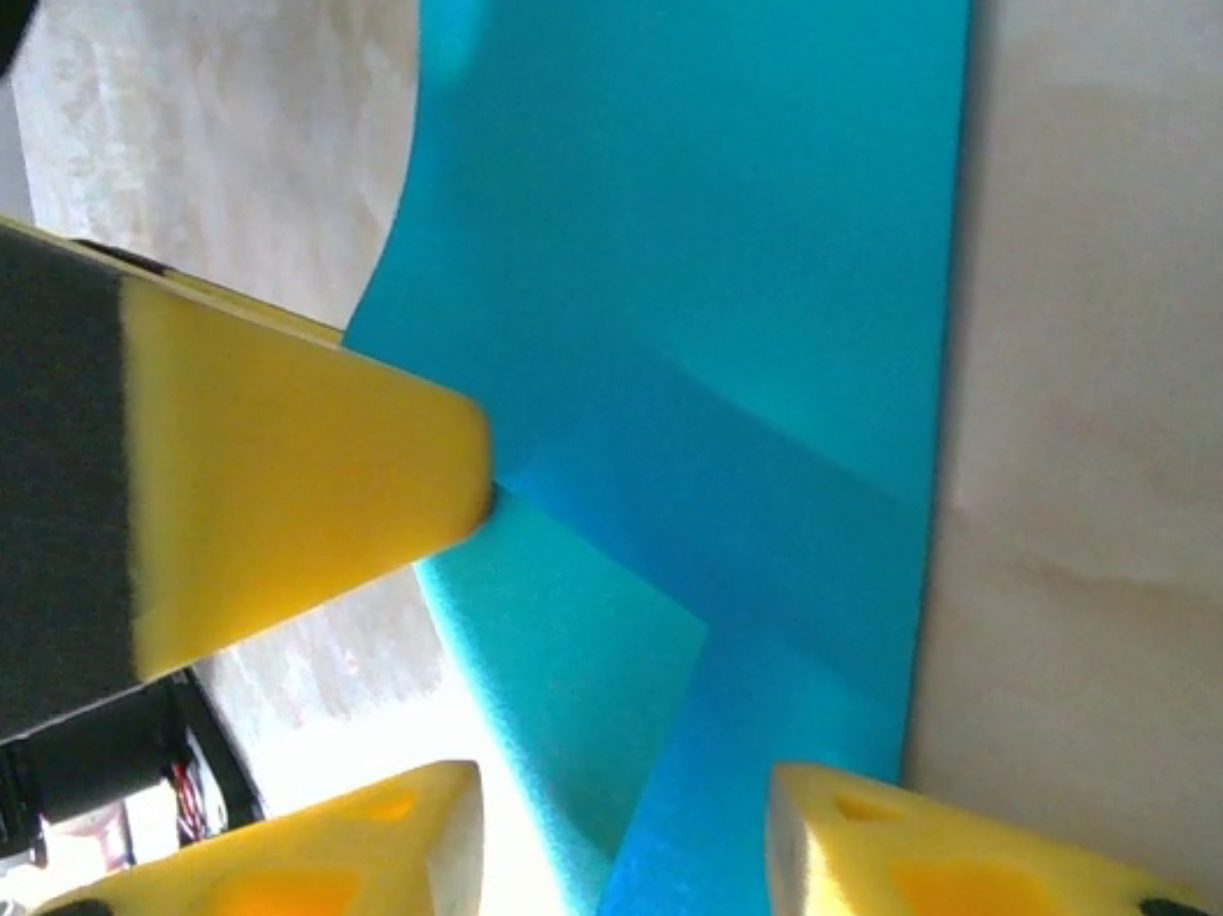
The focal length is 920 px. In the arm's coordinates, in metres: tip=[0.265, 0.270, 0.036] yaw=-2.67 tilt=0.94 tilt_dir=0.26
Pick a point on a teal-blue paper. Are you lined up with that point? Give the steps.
Teal-blue paper: at (670, 247)
Going straight down, the gripper lands at: (791, 726)
Gap right in the picture ≈ -0.022 m
Gap up in the picture ≈ 0.054 m
Picture right, in the arm's axes = (cos(yaw), sin(yaw)) = (cos(-2.67), sin(-2.67)) = (-0.891, -0.454)
Picture up, in the arm's axes = (-sin(yaw), cos(yaw)) = (0.454, -0.891)
Move = gap right · picture right + gap up · picture up = -0.022 · (-0.891, -0.454) + 0.054 · (0.454, -0.891) = (0.044, -0.038) m
New position = tip + move = (0.265, 0.270) + (0.044, -0.038) = (0.309, 0.232) m
Distance to move = √(0.044² + (-0.038)²) = 0.058 m
Lined up (within 0.02 m)? 0.058 ≥ 0.02, so no
